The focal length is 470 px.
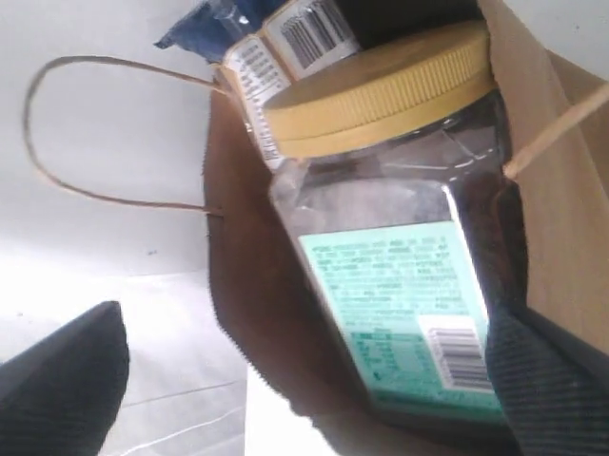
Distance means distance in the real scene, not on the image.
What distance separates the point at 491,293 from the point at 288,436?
478mm

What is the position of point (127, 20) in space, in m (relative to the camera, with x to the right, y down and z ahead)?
(-0.214, -0.228, 0.576)

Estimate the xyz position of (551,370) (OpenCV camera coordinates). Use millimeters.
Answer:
(48, 32, 92)

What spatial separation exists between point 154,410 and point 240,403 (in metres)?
0.111

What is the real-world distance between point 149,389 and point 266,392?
145 mm

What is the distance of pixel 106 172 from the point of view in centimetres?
53.8

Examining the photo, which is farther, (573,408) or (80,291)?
(80,291)

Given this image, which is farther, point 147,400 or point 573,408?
point 147,400

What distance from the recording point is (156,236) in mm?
586

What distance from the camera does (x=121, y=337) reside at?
11.5 cm

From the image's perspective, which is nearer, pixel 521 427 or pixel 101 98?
pixel 521 427

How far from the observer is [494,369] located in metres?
0.116

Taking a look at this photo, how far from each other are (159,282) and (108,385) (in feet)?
1.656

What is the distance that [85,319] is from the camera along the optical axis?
0.103m

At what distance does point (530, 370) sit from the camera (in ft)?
0.327

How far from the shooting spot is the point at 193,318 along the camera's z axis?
63.3cm

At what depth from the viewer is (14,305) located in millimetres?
462
